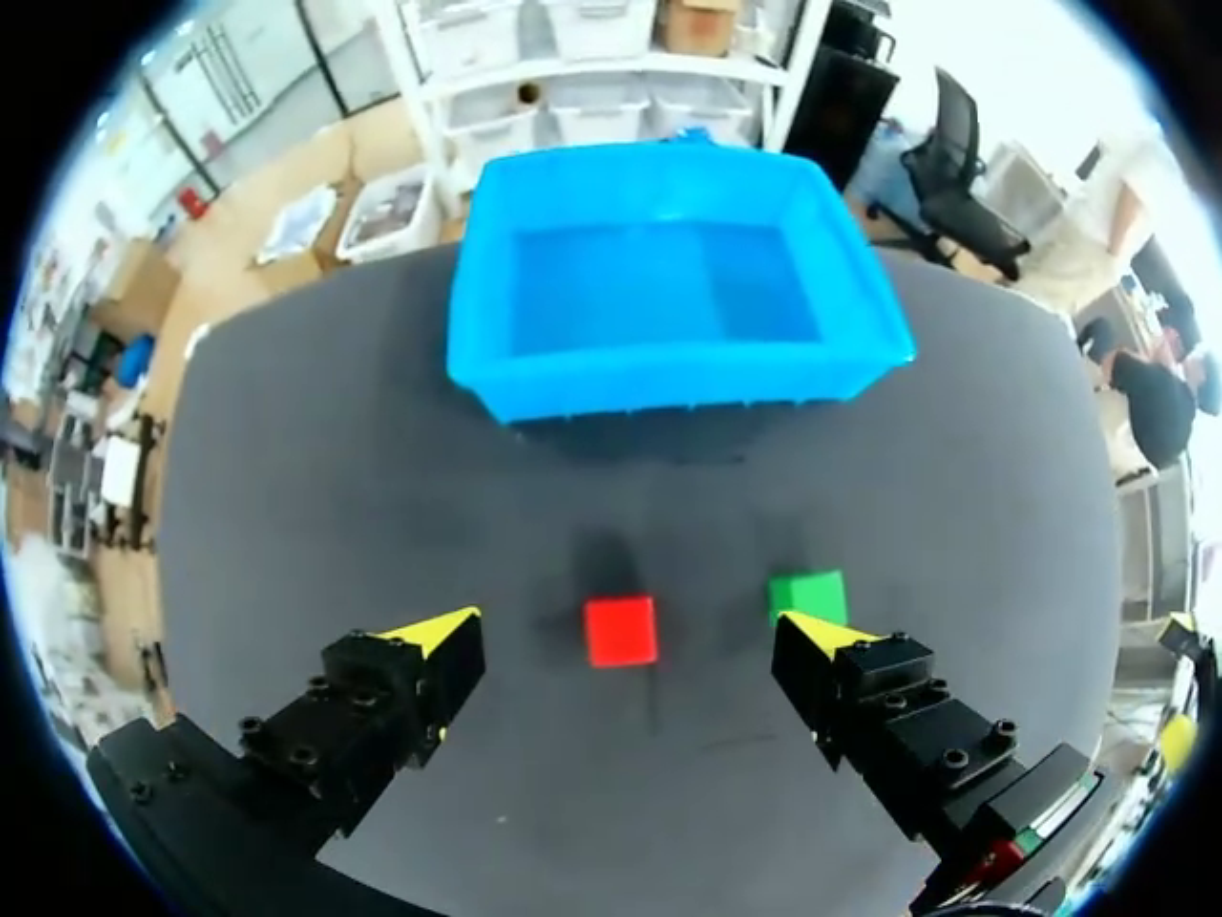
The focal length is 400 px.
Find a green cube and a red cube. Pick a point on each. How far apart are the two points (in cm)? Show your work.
Green cube: at (806, 598), depth: about 17.7 cm
Red cube: at (621, 627), depth: about 17.2 cm
Offset across the image: about 9.1 cm
Depth offset = 17.7 - 17.2 = 0.5 cm
Total distance = sqrt(offset across the image^2 + depth offset^2) = sqrt(9.1^2 + 0.5^2) = 9.1 cm
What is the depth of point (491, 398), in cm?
18.7
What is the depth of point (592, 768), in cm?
17.7
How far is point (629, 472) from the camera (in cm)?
21.8
